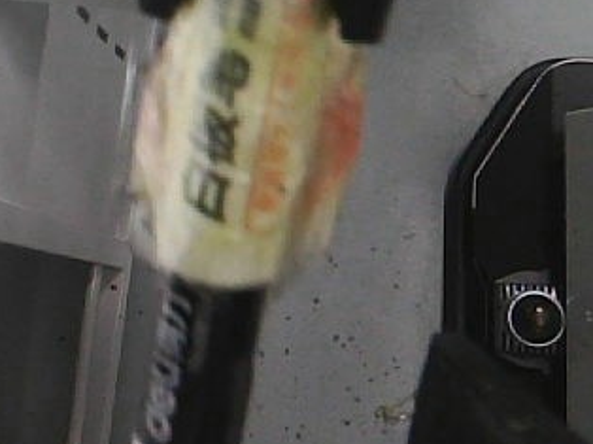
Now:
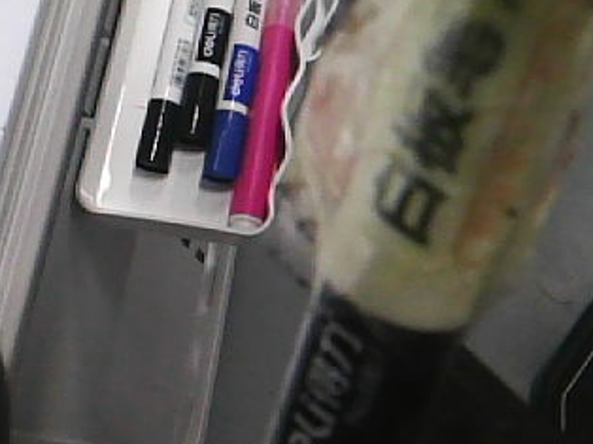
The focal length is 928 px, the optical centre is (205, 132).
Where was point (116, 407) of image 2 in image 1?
[39, 178]
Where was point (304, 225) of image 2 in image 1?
moved
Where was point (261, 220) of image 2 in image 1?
out of view
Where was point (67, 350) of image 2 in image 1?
out of view
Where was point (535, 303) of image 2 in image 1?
[452, 98]
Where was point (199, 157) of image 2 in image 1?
out of view
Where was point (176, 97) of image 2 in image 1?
out of view
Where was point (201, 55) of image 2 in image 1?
out of view
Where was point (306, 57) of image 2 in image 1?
out of view
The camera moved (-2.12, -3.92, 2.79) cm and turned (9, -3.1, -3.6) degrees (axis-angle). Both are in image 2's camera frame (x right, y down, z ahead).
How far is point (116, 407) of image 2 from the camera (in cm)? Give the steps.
Match in image 1: (39, 178)
Lens distortion: small
Corrected for the turn = (39, 178) rotated by (-9, 3.1, 3.6) degrees = (81, 316)
Disparity in y = 316 - 407 = -91 px
Pixels from centre = 316 - 132 = 184 px
Depth = (focal length * move down - pixels from centre * move ahead) / disparity = (928 * (-3.92) - 184 * 2.79) / (-91) = (-3637.76 - 513.36) / (-91) = -4151.12 / (-91) = 45.6 cm
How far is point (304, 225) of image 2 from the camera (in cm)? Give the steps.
Match in image 1: it moved, so can't triangulate
Depth ~ 9.6 cm
